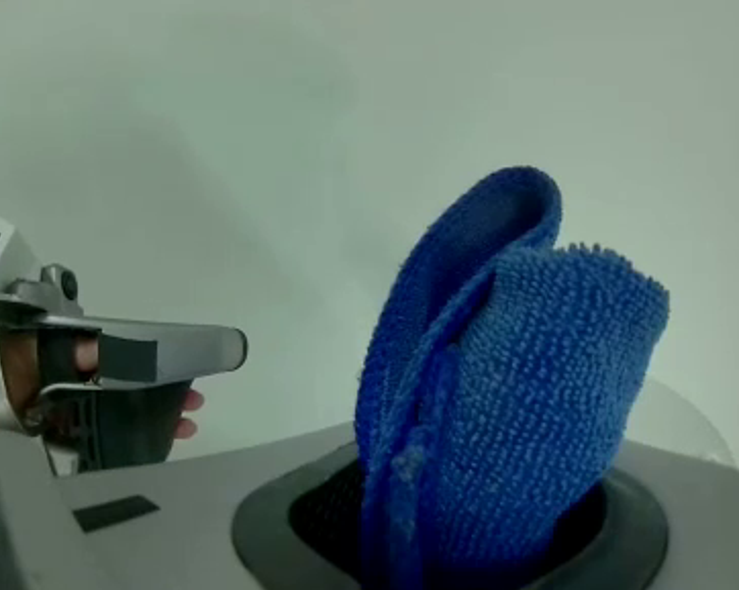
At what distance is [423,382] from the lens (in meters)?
0.060

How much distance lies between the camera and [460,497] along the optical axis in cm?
5.0

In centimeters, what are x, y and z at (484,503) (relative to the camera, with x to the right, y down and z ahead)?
(1.9, 3.8, 4.8)

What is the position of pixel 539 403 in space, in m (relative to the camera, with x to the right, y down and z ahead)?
(0.028, 0.019, 0.046)

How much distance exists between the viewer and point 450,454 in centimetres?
5.3

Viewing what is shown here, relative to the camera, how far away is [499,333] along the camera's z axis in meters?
0.052

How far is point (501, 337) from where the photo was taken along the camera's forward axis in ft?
0.167

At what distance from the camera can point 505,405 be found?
4.9cm

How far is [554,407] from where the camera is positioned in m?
0.045

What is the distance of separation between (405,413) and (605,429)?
0.126 ft

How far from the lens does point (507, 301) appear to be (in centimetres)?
5.3

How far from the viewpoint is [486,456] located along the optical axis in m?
0.049

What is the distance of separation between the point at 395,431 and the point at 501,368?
0.026 m

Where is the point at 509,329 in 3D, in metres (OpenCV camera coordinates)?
(0.024, 0.007, 0.050)
